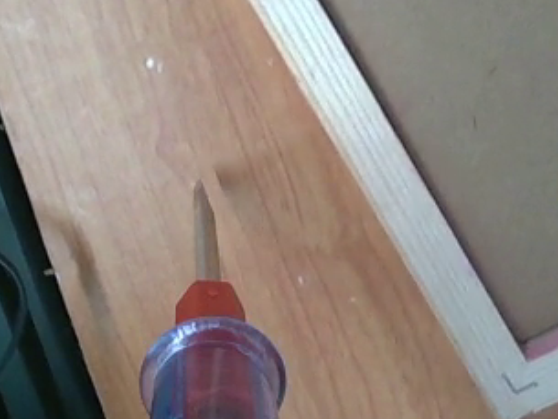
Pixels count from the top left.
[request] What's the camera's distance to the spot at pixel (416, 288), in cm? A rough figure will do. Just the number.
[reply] 22
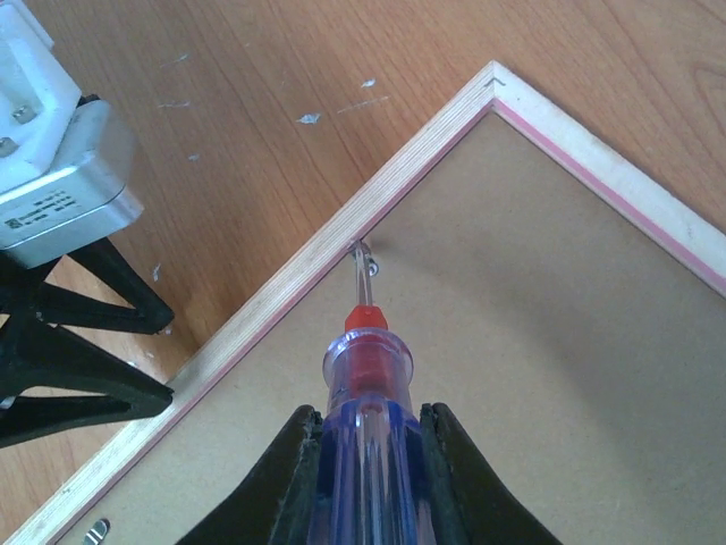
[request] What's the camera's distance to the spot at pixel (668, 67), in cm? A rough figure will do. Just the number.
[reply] 22
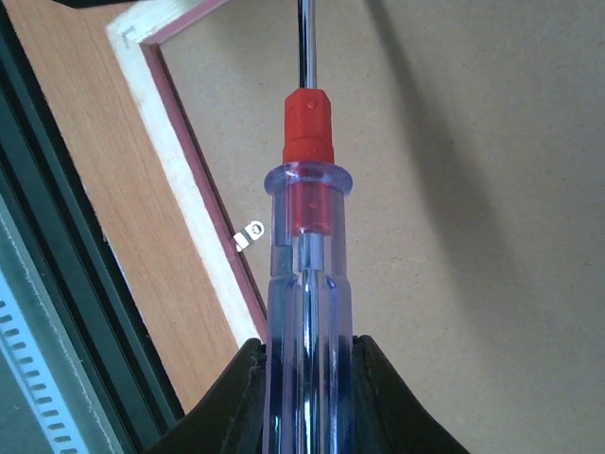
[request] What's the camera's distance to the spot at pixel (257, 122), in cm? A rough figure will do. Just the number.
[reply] 17
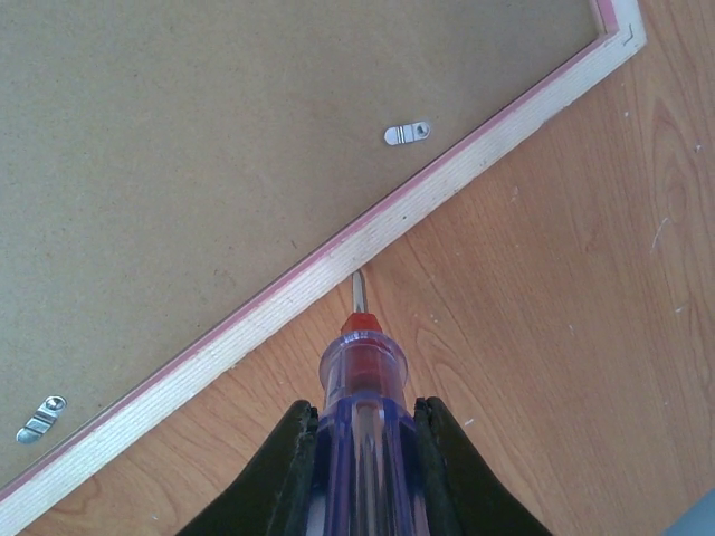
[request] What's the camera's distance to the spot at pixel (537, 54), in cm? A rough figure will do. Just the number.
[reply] 22
